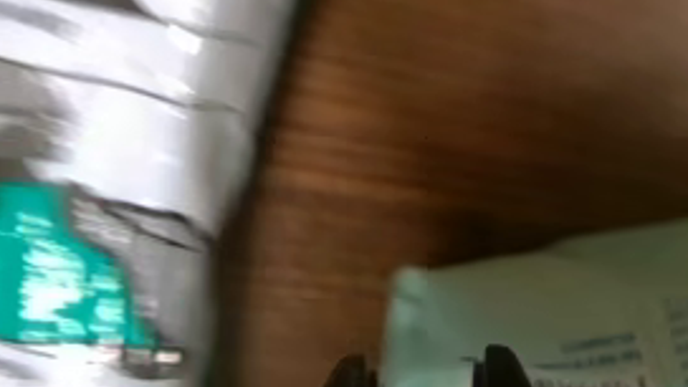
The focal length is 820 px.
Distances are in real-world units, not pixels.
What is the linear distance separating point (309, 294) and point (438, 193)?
2.8 cm

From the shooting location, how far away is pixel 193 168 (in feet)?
0.367

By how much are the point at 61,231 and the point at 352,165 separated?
0.151ft

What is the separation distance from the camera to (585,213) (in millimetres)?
151

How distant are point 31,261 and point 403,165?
0.058 meters

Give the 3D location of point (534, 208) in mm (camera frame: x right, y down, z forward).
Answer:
(35, 3, 148)

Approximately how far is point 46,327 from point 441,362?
0.055 metres

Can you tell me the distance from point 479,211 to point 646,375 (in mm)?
39

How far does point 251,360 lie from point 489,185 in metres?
0.050

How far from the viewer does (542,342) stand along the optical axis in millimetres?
123

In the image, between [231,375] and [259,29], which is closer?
[259,29]

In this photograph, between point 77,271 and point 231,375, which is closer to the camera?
point 77,271

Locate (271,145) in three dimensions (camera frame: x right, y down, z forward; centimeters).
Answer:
(-1.1, -0.8, 13.2)

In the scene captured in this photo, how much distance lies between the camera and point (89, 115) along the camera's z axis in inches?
4.27

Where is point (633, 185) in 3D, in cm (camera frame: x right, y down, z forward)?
(5.5, -0.1, 15.2)

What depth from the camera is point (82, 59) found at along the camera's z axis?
0.349 ft

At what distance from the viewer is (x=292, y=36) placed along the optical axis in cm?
12.7

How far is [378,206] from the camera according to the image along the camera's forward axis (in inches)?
5.50

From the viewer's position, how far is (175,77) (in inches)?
4.24

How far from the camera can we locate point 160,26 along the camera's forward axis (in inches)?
4.15

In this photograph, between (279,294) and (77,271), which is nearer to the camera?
(77,271)
